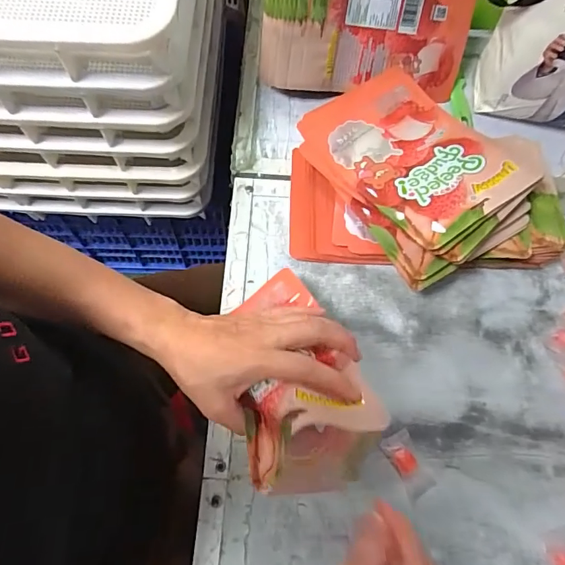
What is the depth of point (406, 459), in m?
0.449
